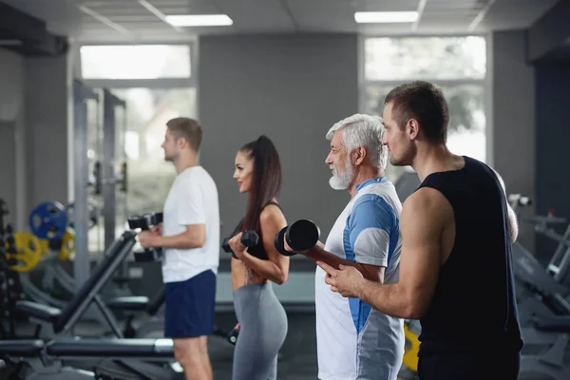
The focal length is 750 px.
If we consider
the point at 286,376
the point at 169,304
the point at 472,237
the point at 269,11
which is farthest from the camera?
the point at 269,11

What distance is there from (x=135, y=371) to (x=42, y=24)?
4.20 m

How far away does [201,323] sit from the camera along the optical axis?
9.53 ft

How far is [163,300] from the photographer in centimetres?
488

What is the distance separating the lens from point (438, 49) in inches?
312

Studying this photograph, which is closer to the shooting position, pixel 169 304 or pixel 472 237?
pixel 472 237

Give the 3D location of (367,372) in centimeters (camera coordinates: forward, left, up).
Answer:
(168, -18, -41)

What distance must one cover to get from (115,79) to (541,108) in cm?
450

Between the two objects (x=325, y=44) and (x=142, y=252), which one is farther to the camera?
(x=325, y=44)

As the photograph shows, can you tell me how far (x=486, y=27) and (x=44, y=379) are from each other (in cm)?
563

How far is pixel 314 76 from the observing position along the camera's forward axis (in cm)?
786

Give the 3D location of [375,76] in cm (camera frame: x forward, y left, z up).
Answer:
(796, -97, 121)

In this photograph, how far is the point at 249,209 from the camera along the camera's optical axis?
8.36 feet

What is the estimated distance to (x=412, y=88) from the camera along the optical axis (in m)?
1.46

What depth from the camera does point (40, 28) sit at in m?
6.91

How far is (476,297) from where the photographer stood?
142 centimetres

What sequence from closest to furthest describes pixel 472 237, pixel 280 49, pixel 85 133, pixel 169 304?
pixel 472 237 → pixel 169 304 → pixel 85 133 → pixel 280 49

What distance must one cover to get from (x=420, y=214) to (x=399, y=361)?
524 millimetres

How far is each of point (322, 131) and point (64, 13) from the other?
2820mm

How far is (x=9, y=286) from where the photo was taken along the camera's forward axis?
534 centimetres

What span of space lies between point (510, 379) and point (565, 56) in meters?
6.37

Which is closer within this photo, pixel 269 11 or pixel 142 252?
pixel 142 252

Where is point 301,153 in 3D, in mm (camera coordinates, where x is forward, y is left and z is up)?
(7844, -174, 384)
